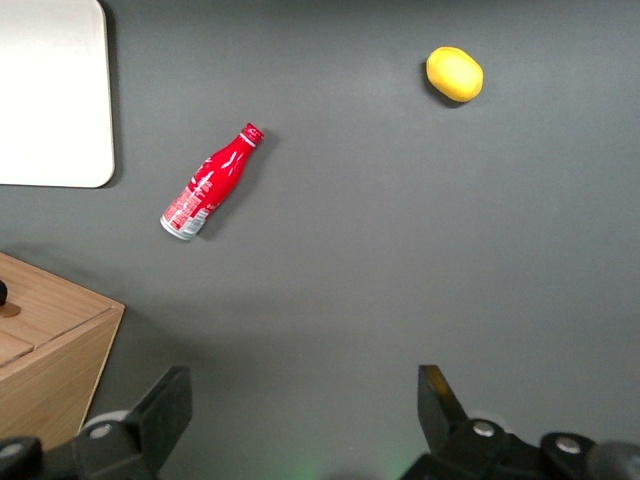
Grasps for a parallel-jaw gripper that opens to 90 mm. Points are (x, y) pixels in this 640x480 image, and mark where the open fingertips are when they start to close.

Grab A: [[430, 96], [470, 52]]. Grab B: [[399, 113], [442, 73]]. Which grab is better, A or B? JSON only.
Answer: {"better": "A", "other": "finger_hits_object"}

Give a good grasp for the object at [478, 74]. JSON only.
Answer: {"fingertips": [[434, 98], [470, 54]]}

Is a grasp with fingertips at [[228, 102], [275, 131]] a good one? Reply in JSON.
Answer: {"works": false, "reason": "slips"}

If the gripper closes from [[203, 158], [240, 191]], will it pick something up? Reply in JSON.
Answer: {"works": true}

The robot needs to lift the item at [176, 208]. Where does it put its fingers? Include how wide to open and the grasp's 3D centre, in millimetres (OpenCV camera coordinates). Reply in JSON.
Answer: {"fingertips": [[197, 164], [235, 197]], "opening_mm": 71, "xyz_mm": [-154, -84, 549]}

